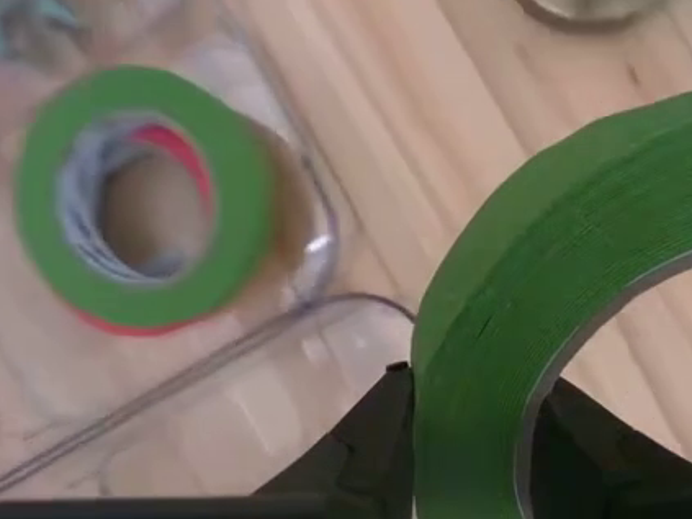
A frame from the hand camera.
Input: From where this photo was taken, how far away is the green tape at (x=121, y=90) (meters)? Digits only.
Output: 0.242
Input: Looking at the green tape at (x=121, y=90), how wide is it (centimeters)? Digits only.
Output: 12.4
